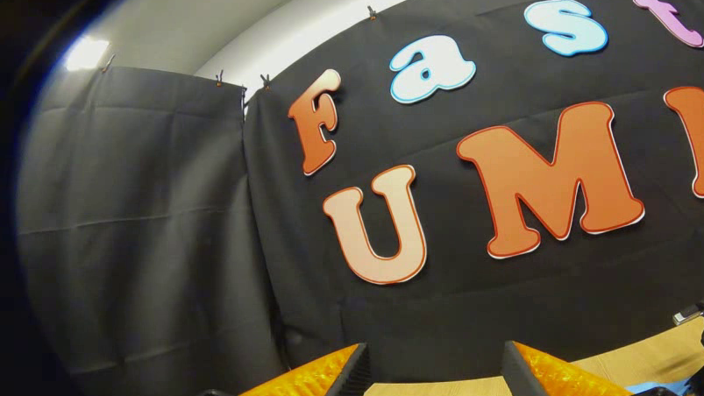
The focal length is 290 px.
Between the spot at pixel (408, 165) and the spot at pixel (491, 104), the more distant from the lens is the spot at pixel (408, 165).
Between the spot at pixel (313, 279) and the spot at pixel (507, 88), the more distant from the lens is the spot at pixel (313, 279).
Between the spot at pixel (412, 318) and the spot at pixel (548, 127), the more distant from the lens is the spot at pixel (412, 318).
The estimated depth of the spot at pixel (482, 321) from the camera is 0.57m.
